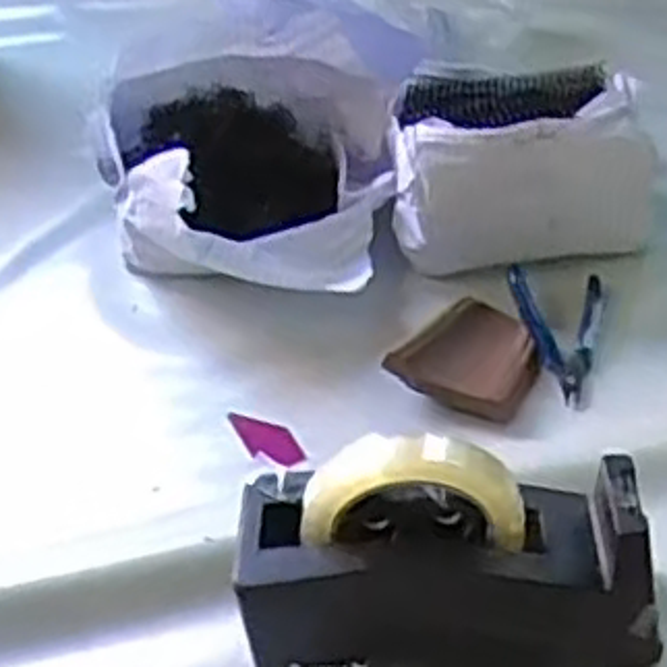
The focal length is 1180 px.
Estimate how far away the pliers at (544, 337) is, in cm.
79.8
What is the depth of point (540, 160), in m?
0.815
